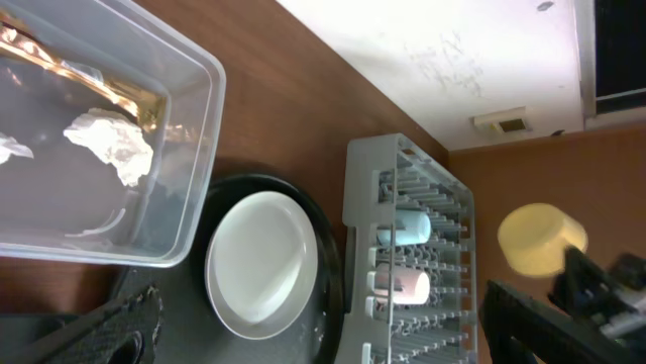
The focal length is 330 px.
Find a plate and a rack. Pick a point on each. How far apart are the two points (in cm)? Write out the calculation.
Plate: at (260, 254), depth ~ 44.5 cm
Rack: at (394, 177), depth ~ 56.2 cm
Gap in the image plane ~ 23.1 cm
Depth gap = 56.2 - 44.5 = 11.7 cm
Straight-line distance = sqrt(gap in the image plane**2 + depth gap**2) = sqrt(23.1**2 + 11.7**2) = 25.9 cm
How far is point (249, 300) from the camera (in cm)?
42.5
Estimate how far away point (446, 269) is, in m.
0.782
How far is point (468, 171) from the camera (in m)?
1.067
